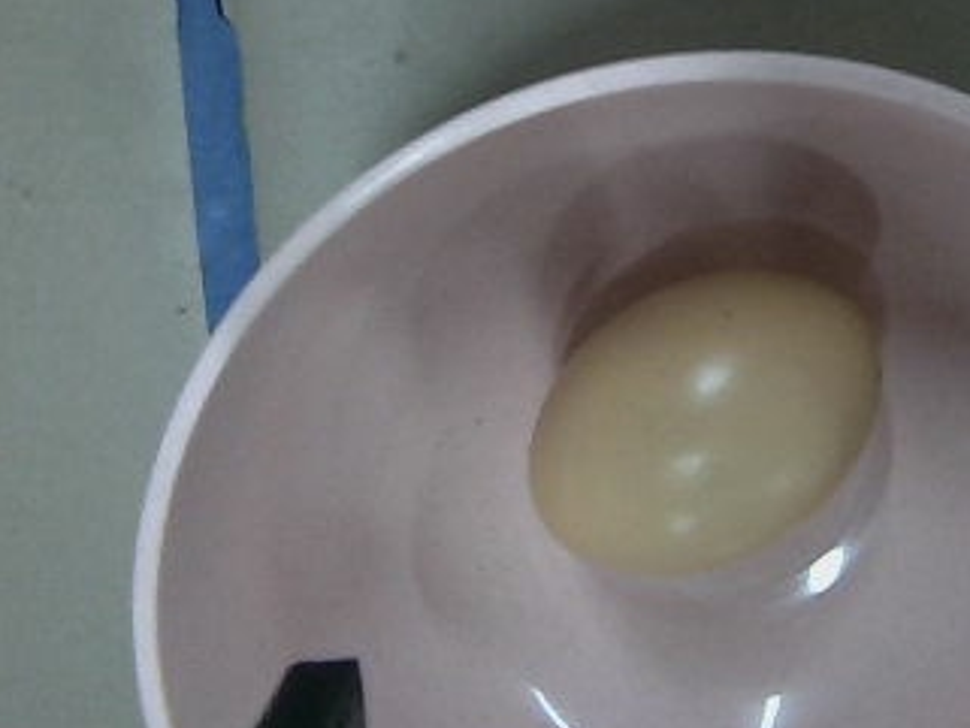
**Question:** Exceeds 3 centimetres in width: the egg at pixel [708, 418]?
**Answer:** yes

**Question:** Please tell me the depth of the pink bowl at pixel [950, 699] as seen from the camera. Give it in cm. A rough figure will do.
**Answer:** 22 centimetres

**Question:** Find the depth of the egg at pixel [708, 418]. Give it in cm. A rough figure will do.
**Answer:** 21 centimetres

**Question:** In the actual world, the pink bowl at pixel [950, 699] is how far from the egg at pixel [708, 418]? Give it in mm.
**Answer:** 65 millimetres

